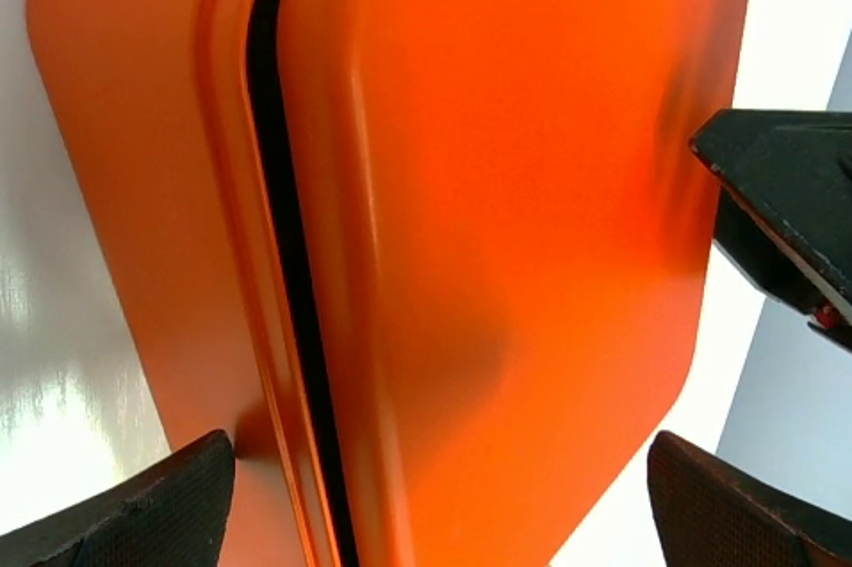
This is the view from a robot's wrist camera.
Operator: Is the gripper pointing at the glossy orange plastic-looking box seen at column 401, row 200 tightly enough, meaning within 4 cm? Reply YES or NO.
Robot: NO
